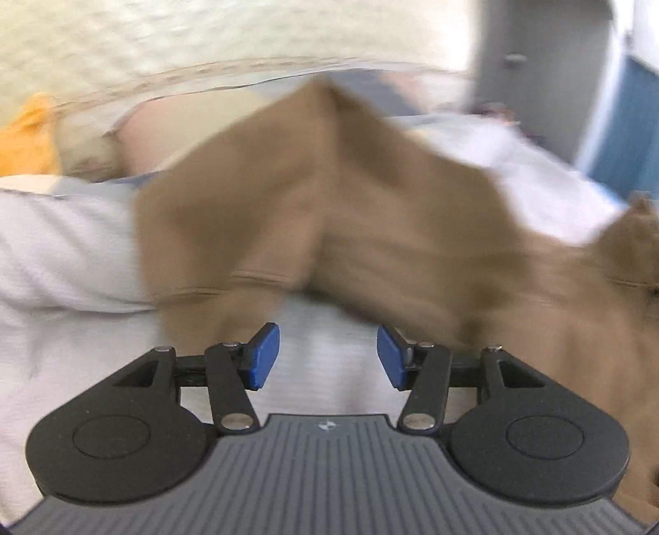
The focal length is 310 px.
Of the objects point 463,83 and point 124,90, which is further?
point 463,83

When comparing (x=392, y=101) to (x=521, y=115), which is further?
(x=521, y=115)

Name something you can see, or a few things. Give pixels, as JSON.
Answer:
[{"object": "white bedding", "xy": [62, 243]}]

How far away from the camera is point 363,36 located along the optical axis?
600 millimetres

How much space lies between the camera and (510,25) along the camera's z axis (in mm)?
924

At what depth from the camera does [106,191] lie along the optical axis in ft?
0.77

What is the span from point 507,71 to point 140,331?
1629 millimetres

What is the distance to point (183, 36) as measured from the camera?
394mm

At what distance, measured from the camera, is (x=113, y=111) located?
1.298 feet

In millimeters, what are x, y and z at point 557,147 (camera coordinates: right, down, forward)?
(1074, -533, 1115)

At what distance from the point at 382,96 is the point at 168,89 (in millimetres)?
425

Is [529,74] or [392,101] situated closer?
[392,101]

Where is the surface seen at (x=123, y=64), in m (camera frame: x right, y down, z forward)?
(-0.356, -0.333, 0.362)

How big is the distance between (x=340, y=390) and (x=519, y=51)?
1.61 meters

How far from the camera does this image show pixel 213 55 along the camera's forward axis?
0.45 m

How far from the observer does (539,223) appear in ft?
1.50

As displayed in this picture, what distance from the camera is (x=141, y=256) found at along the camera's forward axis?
0.22m

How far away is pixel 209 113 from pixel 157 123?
8.1cm
